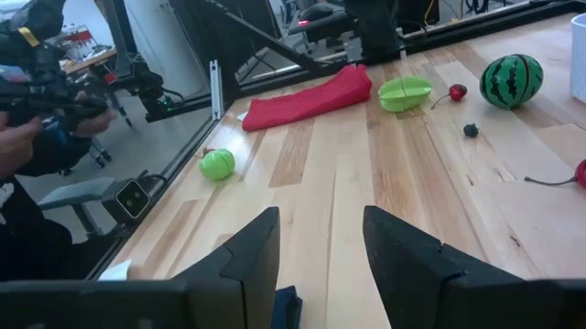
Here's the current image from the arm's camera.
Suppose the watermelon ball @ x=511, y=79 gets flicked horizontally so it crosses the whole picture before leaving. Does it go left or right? left
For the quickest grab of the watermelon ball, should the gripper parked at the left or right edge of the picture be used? right
